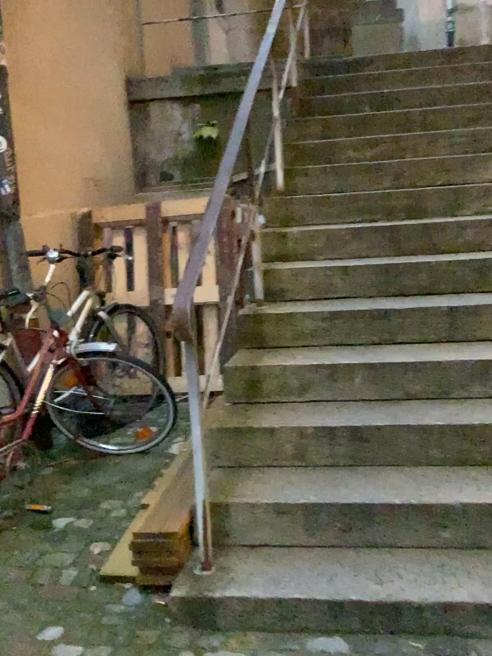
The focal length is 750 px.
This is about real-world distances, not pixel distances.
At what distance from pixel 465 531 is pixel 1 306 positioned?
2.47m

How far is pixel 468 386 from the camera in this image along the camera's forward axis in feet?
9.41

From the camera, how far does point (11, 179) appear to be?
383 centimetres

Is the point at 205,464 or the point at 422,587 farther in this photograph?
the point at 205,464

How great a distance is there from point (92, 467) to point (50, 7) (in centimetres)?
263

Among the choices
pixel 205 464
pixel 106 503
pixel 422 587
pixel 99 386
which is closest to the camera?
pixel 422 587

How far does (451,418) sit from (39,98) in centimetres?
288

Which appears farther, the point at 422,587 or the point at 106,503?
the point at 106,503

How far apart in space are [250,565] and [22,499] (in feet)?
4.12

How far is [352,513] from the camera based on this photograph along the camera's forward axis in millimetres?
2464

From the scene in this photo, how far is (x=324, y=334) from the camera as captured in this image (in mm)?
3295

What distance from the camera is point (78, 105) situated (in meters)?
4.71

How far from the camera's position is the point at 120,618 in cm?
234

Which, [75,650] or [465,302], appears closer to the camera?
[75,650]

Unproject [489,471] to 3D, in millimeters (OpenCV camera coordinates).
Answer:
(844, 496, 2534)

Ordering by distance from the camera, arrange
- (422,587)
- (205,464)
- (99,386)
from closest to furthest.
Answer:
(422,587), (205,464), (99,386)

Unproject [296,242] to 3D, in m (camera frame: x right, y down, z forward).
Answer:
(0.27, -0.46, 4.00)

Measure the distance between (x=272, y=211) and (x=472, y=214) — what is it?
1.14 meters

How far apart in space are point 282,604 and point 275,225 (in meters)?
2.42

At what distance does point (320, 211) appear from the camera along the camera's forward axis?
4.23 m

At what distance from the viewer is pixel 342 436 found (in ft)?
9.17

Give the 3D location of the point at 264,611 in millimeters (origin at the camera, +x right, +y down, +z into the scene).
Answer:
(57, 863, 2243)

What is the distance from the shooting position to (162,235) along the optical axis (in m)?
4.71
